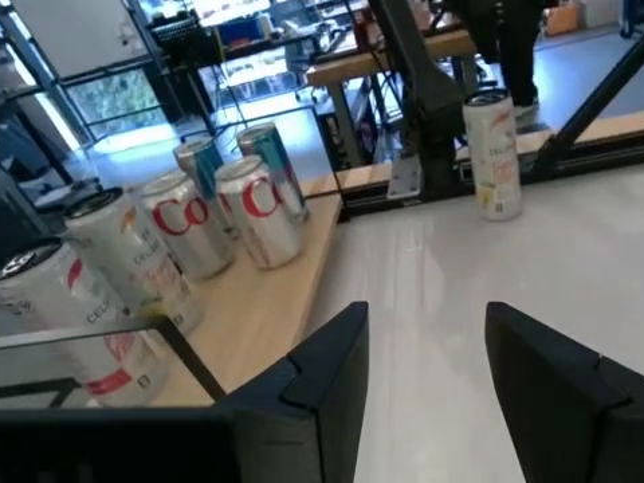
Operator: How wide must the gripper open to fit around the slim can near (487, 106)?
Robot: 5.1 cm
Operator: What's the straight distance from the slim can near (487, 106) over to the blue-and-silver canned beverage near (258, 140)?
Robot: 26.9 cm
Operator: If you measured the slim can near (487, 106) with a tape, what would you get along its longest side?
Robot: 15.7 cm
